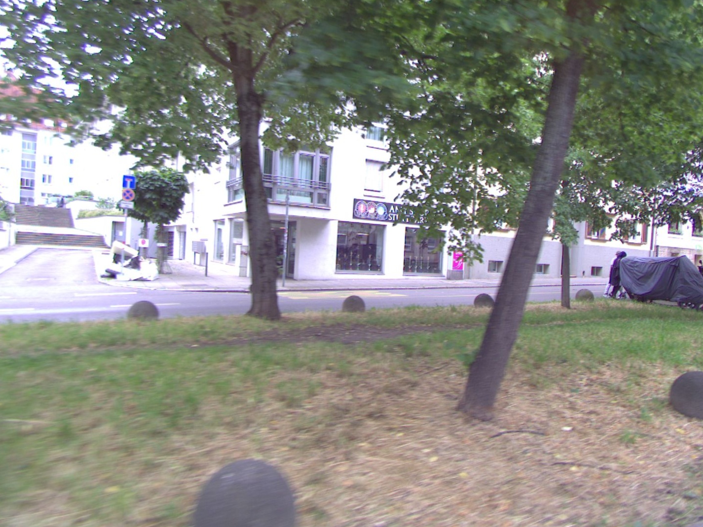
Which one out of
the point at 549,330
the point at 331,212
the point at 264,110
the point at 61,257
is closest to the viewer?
the point at 264,110

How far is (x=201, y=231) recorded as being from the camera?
28491 millimetres

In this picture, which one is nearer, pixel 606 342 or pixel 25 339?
pixel 25 339

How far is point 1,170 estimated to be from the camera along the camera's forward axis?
75.7 metres

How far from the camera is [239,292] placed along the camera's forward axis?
14.2 metres

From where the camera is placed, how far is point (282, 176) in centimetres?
1831

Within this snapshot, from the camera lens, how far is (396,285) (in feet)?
60.3

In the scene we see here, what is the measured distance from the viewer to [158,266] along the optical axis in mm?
19961

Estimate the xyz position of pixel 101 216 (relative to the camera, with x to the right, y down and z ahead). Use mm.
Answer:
(-19207, -3529, 37894)

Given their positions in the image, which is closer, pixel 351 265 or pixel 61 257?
pixel 351 265

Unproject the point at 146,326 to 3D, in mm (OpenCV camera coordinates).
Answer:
(-2699, 801, 6496)

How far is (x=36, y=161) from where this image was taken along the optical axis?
7478 cm

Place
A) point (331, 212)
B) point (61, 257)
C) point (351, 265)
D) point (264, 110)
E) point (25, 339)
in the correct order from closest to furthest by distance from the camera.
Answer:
1. point (264, 110)
2. point (25, 339)
3. point (331, 212)
4. point (351, 265)
5. point (61, 257)

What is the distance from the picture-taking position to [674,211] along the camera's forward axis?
10.8 metres

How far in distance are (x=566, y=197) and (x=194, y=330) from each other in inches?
390

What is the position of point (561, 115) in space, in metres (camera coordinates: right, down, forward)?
(1.59, -1.08, 3.62)

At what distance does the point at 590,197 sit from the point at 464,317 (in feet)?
15.6

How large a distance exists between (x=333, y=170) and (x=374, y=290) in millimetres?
5380

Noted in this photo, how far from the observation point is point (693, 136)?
217 inches

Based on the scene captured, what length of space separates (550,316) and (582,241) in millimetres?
20835

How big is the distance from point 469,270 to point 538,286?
4.84 m

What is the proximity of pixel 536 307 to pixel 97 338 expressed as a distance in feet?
27.1

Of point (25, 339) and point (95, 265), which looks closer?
point (25, 339)
